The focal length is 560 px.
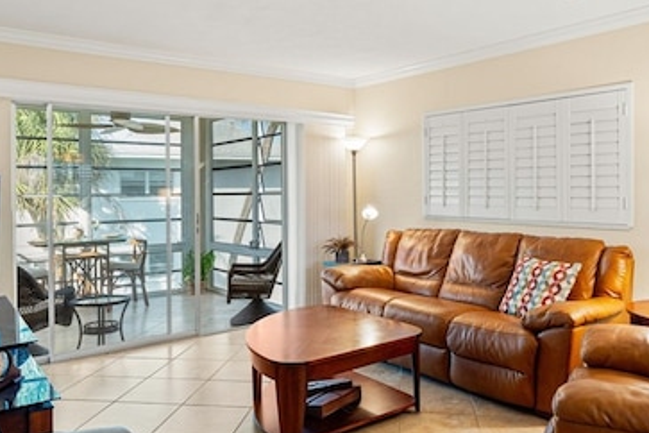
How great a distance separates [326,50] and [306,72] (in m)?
0.82

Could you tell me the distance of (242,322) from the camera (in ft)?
17.9

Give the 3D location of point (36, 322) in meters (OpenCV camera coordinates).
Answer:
(-2.13, 0.78, 4.33)

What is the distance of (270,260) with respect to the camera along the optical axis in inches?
220

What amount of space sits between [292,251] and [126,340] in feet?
5.54

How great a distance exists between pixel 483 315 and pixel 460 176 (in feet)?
4.90

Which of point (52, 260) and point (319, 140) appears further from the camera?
point (319, 140)

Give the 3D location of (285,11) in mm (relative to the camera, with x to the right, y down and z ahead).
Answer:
(-248, -1305, 3511)

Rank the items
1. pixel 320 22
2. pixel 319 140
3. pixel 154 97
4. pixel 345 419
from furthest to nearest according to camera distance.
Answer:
pixel 319 140 → pixel 154 97 → pixel 320 22 → pixel 345 419

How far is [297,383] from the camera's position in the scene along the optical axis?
278 cm

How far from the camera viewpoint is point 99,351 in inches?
180

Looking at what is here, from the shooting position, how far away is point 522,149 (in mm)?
4276

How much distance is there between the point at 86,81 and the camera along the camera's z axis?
432 centimetres

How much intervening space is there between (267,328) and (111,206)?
201 centimetres

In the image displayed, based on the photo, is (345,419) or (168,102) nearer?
(345,419)

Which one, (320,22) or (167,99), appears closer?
(320,22)

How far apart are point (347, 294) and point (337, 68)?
7.05 ft

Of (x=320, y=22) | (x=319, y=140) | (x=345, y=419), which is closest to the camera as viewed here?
(x=345, y=419)

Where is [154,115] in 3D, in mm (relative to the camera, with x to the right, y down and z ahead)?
(-1421, -856, 4728)

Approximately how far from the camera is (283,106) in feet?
17.5

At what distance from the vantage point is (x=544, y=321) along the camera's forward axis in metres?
3.17

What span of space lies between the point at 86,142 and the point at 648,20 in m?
4.14

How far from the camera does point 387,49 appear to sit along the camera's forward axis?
4479 millimetres
